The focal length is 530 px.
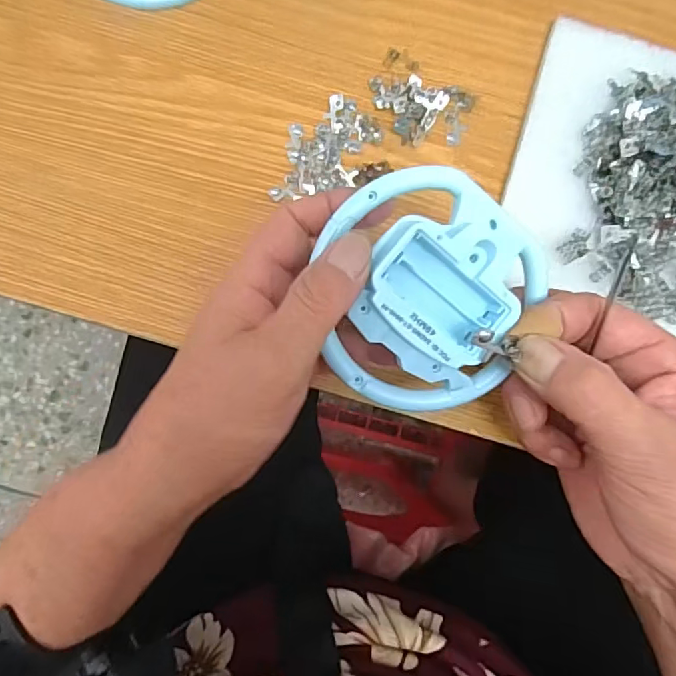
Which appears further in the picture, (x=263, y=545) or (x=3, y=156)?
(x=263, y=545)

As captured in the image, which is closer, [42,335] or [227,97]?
[227,97]

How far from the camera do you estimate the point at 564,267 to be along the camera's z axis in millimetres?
300

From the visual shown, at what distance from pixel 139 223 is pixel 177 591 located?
8.96 inches

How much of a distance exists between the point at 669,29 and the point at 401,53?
17.7cm

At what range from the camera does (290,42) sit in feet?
0.979

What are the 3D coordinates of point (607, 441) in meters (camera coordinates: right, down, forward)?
(0.095, 0.036, 0.201)

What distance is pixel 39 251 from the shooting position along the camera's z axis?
0.880ft

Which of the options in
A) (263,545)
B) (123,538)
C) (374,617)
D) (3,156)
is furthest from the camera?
(263,545)

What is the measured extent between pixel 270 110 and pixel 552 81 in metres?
0.164

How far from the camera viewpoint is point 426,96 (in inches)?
11.66

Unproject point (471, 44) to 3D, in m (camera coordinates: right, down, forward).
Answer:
(0.079, -0.179, 0.315)

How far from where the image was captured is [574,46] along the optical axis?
1.026 ft

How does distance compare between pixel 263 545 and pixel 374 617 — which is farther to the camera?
pixel 263 545

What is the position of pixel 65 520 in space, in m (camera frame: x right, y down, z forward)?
(-0.111, 0.073, 0.209)

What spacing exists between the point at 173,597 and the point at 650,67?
1.409 ft

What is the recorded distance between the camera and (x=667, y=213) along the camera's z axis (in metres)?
0.297

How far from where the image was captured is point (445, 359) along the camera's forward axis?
219mm

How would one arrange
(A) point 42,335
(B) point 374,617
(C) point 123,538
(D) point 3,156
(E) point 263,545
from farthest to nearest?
(A) point 42,335
(E) point 263,545
(B) point 374,617
(D) point 3,156
(C) point 123,538

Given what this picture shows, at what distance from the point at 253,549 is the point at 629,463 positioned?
24.5cm

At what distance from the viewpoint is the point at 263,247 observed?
216mm

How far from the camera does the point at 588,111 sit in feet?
1.002

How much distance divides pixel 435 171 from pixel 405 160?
87 millimetres
